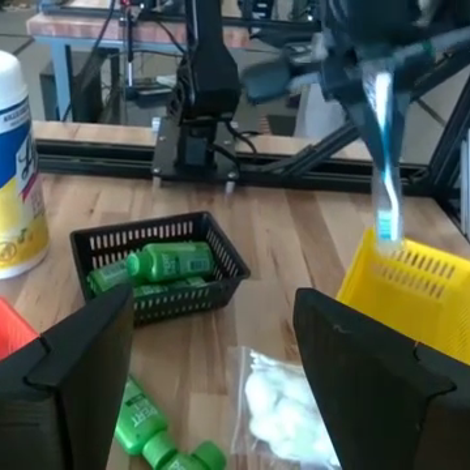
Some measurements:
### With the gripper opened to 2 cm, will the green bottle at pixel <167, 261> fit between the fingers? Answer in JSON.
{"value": false}

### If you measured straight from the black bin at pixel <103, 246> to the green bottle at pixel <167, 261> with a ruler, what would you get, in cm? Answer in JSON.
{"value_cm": 7.6}

